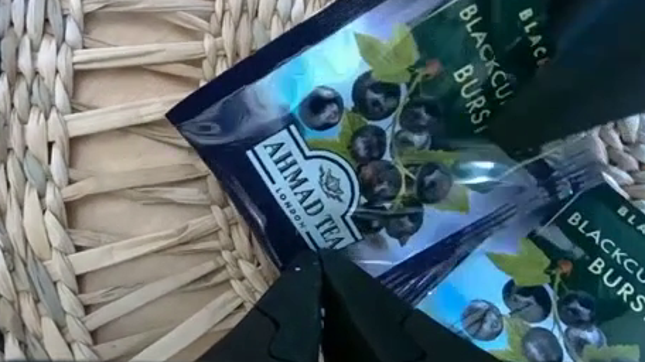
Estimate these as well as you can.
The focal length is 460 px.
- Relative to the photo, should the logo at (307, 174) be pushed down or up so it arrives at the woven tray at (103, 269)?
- down
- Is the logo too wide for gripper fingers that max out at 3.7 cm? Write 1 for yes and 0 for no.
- 0
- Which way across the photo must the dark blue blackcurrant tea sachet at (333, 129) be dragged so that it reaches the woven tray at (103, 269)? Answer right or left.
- left
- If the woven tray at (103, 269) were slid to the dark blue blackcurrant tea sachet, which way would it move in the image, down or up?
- up
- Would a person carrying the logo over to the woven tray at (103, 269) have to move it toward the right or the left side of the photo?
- left
